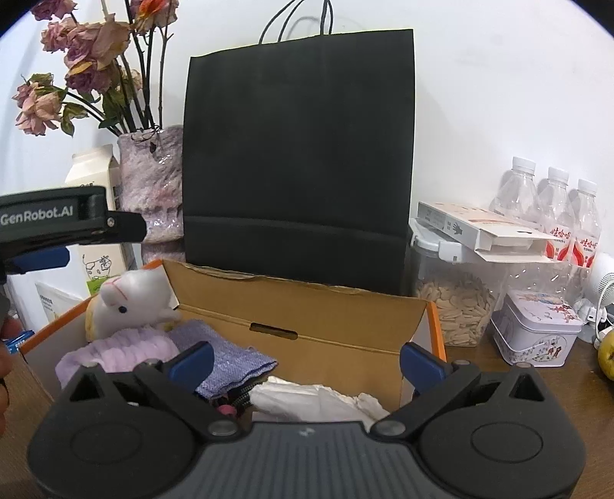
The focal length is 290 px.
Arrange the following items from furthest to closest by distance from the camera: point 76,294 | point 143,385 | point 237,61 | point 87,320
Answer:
point 76,294
point 237,61
point 87,320
point 143,385

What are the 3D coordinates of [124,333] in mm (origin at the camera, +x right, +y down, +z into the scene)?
(-133, 41, 171)

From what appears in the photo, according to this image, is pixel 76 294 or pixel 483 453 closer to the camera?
pixel 483 453

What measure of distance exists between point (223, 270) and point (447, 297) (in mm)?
251

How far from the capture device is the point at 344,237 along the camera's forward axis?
0.269m

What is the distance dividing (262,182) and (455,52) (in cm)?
30.7

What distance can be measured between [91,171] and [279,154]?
261 millimetres

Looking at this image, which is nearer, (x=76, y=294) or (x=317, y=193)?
(x=317, y=193)

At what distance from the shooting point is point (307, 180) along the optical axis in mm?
260

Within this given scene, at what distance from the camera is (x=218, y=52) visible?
23.0cm

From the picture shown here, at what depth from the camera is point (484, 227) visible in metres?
0.208

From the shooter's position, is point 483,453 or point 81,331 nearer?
point 483,453

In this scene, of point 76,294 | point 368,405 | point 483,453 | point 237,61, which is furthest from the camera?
point 76,294

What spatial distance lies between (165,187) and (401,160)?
26.5cm

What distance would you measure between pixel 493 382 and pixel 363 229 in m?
0.203

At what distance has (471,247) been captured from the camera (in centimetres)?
21.7

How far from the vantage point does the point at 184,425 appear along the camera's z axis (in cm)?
5.3

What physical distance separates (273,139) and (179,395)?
0.250 metres

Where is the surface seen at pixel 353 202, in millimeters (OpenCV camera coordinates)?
(41, -68, 253)

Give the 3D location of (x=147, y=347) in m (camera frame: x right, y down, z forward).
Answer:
(-0.110, 0.048, 0.167)

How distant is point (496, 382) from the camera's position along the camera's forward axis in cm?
7.2

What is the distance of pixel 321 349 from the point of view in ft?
0.968

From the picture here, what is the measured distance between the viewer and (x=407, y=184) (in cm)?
22.8
